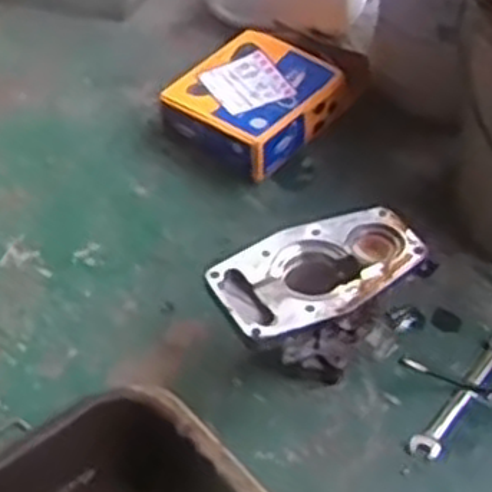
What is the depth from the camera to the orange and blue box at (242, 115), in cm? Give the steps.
Edges: (202, 147), (304, 50)
Physical size parallel to the image plane: about 18.3 cm
Apparent size = sqrt((304 - 202)^2 + (147 - 50)^2) = 141 px
Focal length: about 930 px
Distance = focal length * physical size / apparent size = 930 * 18.3 / 141 = 120.7 cm
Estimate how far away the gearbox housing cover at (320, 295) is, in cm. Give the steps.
Edges: (389, 207), (251, 346)
Physical size parallel to the image plane: about 19.7 cm
Apparent size = sqrt((389 - 251)^2 + (346 - 207)^2) = 196 px
Distance = focal length * physical size / apparent size = 930 * 19.7 / 196 = 93.5 cm
